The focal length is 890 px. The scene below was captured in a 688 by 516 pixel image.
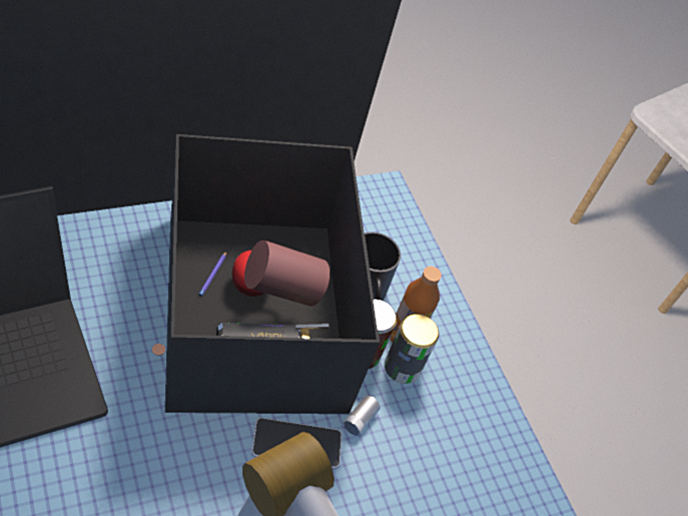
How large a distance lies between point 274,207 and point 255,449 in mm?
467

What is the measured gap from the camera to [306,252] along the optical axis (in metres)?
1.66

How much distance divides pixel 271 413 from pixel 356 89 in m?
0.78

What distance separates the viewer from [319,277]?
1441 mm

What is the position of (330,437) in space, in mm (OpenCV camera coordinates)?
(-21, 288, 1424)

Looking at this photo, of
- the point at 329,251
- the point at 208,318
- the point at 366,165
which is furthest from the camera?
the point at 366,165

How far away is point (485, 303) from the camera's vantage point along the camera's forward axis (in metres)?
2.50

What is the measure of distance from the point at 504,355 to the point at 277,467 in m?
1.71

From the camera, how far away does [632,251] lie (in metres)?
2.74

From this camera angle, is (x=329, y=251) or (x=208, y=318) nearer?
(x=208, y=318)

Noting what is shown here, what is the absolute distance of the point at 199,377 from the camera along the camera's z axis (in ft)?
4.35

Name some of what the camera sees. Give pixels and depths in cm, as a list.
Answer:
- can (411, 349): 144.0 cm
- battery (362, 415): 143.2 cm
- mug (286, 274): 141.0 cm

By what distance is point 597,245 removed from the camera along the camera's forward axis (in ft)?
8.94

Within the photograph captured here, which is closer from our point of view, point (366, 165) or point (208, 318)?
point (208, 318)

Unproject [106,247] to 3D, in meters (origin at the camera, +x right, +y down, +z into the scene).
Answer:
(-0.422, -0.018, 1.577)

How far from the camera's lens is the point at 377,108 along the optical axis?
2.92 m

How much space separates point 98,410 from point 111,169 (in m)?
0.64

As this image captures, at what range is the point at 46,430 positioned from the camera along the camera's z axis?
1.33 meters
